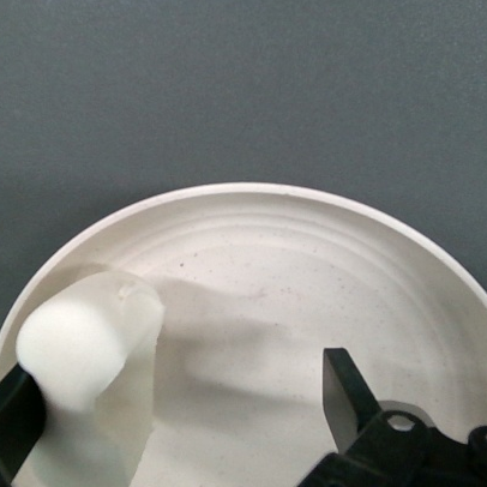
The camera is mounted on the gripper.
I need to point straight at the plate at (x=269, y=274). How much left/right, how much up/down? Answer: Approximately 0.030 meters right and 0.034 meters up.
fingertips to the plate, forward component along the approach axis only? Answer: About 0.017 meters, forward only.
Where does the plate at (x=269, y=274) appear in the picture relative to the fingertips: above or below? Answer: The plate at (x=269, y=274) appears above the fingertips in the picture.
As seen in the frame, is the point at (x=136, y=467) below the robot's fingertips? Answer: Yes.
